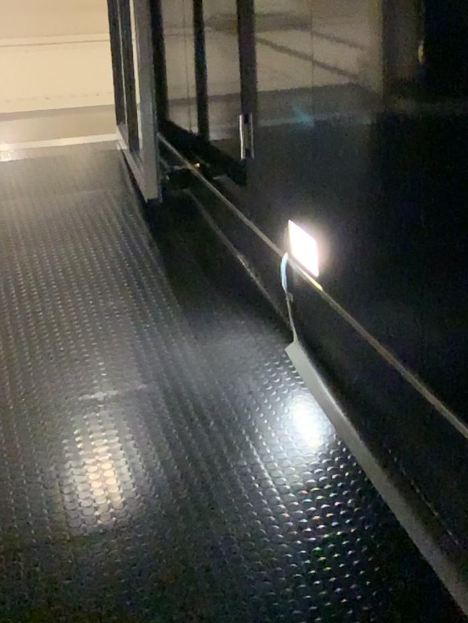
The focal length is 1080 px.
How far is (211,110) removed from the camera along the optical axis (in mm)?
4543

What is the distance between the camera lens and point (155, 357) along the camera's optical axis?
3.32 m

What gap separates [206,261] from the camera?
159 inches

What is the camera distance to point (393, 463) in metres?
2.73

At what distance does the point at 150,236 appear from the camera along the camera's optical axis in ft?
14.2

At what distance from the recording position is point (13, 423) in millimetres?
2982

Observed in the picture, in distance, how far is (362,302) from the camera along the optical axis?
9.63ft

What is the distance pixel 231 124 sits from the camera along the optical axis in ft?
14.6

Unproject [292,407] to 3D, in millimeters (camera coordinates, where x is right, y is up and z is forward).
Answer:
(162, -265, 3035)

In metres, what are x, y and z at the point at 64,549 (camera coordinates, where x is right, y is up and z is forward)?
(-0.37, -0.52, 2.49)

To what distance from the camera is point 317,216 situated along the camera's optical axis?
10.8ft
